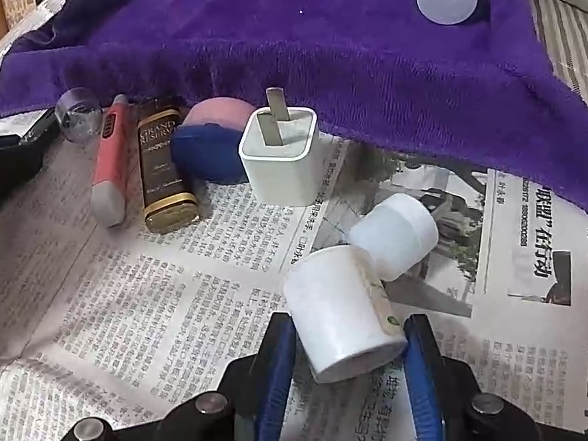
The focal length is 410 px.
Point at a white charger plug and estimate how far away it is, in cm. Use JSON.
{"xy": [277, 155], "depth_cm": 14.0}
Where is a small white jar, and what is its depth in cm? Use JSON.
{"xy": [398, 235], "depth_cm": 12.7}
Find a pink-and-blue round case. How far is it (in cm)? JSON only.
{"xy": [211, 141], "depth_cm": 15.4}
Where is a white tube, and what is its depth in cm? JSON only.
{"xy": [341, 321], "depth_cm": 10.5}
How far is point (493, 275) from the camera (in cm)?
13.8
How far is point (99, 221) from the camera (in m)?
0.153
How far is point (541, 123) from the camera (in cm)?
14.1
